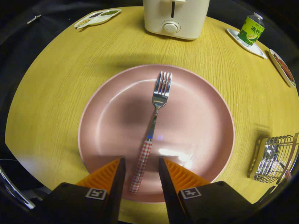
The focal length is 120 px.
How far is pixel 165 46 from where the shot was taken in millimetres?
205

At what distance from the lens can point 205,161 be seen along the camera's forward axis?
136mm

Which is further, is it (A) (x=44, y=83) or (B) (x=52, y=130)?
(A) (x=44, y=83)

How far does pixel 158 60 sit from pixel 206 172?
0.22 metres

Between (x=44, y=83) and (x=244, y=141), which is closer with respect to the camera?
(x=244, y=141)

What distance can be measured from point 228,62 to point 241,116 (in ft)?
0.45

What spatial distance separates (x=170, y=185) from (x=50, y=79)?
1.029 ft

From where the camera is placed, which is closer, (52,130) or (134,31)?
(52,130)

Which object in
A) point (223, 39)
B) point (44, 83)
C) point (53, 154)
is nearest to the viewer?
point (53, 154)

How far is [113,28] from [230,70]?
0.32 m

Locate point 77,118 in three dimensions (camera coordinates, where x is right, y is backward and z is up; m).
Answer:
(-0.116, -0.166, -0.011)

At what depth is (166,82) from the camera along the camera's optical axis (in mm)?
164

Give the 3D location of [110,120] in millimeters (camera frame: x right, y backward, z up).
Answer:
(-53, -156, -14)

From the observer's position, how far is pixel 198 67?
18.9 cm

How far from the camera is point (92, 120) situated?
0.481 feet

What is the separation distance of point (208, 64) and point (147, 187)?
0.843 ft

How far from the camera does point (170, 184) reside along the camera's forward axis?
8.6 centimetres

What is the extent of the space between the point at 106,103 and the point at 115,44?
6.42 inches

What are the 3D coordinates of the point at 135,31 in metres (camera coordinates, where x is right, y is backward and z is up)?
(-0.030, -0.227, 0.230)

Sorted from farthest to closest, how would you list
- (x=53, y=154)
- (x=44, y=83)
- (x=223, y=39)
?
1. (x=223, y=39)
2. (x=44, y=83)
3. (x=53, y=154)

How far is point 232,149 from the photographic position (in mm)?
119

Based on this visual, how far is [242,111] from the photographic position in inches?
6.48

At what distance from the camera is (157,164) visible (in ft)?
0.46
